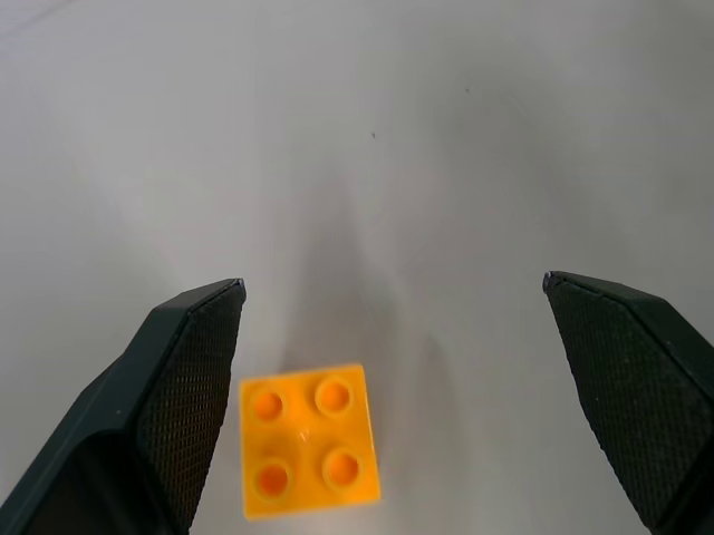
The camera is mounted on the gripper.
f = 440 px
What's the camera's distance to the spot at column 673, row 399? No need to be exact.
62 mm
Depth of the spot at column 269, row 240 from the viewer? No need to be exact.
160 mm
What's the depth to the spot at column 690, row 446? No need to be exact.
59 mm
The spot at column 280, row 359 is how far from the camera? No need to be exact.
143 mm
